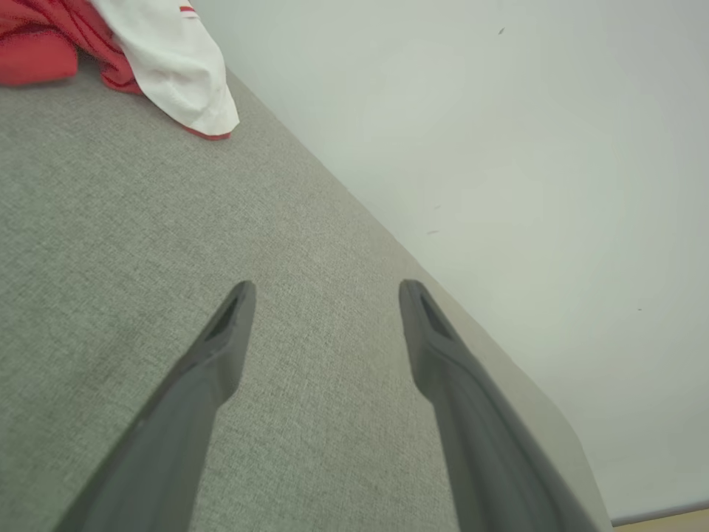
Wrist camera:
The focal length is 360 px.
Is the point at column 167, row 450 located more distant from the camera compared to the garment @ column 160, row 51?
no
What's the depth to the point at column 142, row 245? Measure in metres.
Estimated at 0.172 m.
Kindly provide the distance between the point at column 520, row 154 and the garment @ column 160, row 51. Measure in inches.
Just about 20.1 in.
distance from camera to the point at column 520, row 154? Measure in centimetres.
Looks like 56.2 cm.
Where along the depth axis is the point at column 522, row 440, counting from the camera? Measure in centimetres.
Somewhere near 6.4 cm.
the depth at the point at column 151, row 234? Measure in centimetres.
Estimated at 17.9 cm.
